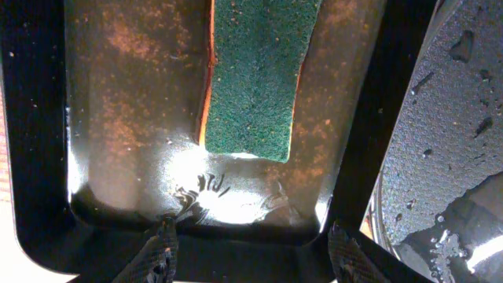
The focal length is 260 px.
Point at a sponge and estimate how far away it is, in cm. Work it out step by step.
Position in the image: (261, 28)
Edges: (209, 68), (297, 80)
Size in pixels = √((297 − 209)² + (80 − 68)²) = 89 px
Real size ≈ 4.5 cm
Distance = focal length × real size / size in pixels = 260 × 4.5 / 89 = 13.1 cm
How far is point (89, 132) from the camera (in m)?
0.153
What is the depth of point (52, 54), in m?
0.130
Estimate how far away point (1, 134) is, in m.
0.149
